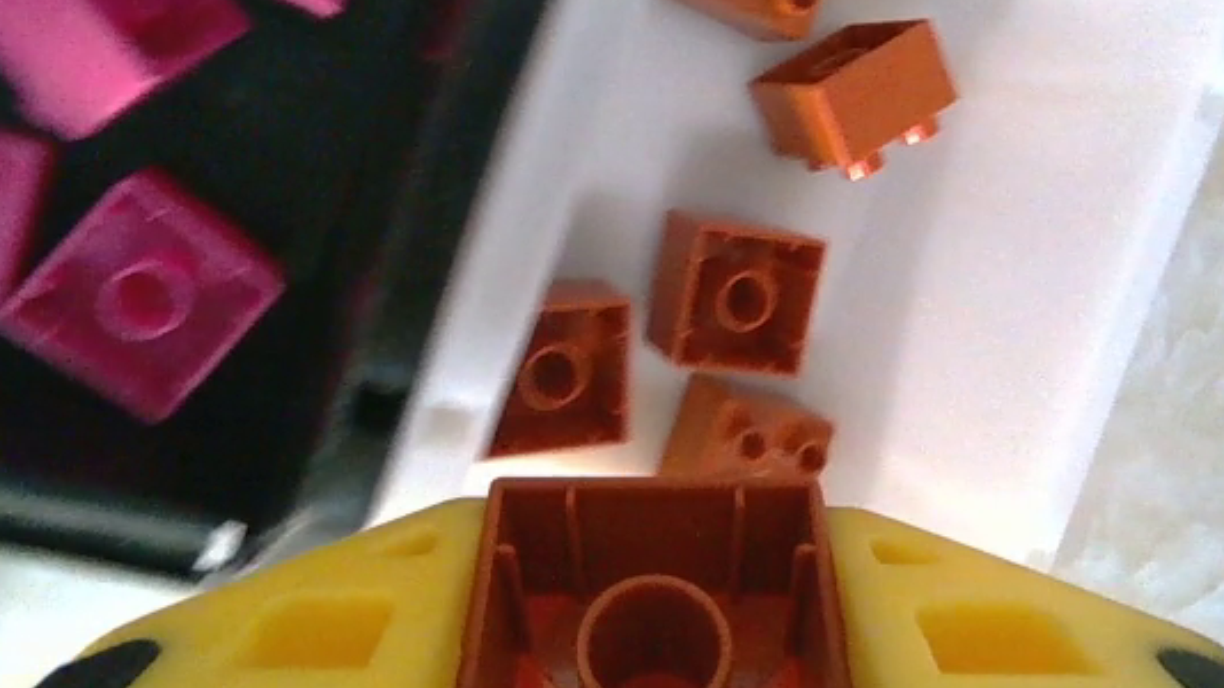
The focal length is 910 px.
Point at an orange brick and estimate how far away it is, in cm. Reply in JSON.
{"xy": [654, 549], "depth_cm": 9.2}
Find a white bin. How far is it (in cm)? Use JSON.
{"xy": [1041, 159], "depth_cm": 18.5}
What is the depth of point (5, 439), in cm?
14.1
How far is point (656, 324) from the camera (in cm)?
20.3
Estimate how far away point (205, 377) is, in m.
0.172
